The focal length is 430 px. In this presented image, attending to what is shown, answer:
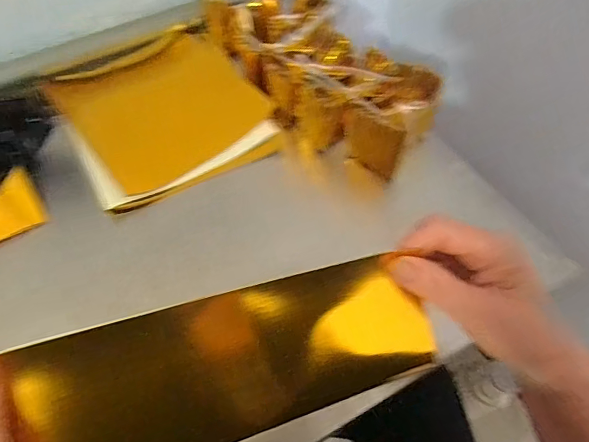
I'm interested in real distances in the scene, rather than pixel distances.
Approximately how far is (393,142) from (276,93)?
15.8 cm

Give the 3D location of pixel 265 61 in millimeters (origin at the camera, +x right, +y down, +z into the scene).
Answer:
(-35, -187, 501)

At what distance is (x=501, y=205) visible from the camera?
1.531 ft

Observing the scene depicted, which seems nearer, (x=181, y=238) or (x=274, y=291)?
(x=274, y=291)

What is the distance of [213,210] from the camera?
18.64 inches

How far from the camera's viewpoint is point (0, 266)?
0.433 m

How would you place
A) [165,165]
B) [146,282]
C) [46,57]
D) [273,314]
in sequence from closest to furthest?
[273,314] → [146,282] → [46,57] → [165,165]

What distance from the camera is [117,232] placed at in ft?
1.489

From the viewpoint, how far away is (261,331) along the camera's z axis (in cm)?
37.3

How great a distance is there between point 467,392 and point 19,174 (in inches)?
23.05

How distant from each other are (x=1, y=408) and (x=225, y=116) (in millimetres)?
545

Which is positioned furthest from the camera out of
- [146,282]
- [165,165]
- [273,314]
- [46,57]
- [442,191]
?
[165,165]

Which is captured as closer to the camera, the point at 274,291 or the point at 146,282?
the point at 274,291

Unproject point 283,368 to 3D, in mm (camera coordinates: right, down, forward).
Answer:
(-10, 124, 369)

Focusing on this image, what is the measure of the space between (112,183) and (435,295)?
0.364 meters

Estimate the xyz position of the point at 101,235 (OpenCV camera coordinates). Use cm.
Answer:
(-20.6, 1.5, 45.2)

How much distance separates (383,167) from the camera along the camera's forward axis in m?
0.475

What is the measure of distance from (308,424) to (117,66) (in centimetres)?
63.7

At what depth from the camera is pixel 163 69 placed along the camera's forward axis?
0.647 meters

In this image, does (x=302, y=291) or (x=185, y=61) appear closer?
(x=302, y=291)

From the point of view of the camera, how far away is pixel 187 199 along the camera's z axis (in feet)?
1.566

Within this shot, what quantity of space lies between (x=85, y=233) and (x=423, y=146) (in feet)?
1.272

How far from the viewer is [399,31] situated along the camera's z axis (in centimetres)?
80.9
